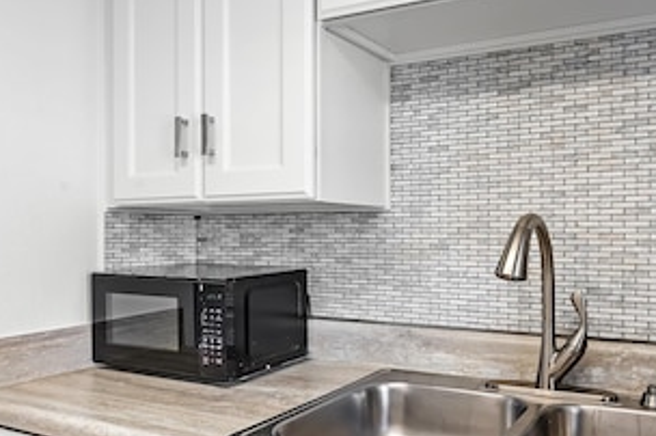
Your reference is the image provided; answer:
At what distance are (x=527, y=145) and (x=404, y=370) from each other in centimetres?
66

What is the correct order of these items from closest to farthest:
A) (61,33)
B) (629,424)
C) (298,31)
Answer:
1. (629,424)
2. (298,31)
3. (61,33)

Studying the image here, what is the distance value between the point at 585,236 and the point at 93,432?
1.14m

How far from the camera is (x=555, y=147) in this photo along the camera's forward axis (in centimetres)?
151

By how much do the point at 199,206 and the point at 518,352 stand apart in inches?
36.4

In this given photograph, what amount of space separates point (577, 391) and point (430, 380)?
1.13ft

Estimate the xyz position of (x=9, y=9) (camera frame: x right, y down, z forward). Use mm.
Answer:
(-807, -542, 1733)

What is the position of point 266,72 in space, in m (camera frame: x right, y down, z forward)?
(-0.14, -0.36, 1.56)

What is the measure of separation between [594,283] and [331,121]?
0.74m

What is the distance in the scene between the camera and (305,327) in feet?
6.11

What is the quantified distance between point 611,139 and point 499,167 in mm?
287

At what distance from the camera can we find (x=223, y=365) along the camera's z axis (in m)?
1.59

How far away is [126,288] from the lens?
5.91ft

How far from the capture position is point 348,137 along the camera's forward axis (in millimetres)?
1612

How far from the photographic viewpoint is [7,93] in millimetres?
1735

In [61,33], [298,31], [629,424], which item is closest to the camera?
[629,424]

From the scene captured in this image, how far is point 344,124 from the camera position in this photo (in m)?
1.59

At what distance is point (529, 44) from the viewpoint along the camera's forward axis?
1.54m

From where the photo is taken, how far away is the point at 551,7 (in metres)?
1.33

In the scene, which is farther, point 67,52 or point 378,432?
point 67,52

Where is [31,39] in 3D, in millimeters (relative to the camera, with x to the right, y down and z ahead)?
(-775, -479, 1784)

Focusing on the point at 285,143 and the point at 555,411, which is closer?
the point at 555,411

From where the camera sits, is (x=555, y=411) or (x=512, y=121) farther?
(x=512, y=121)
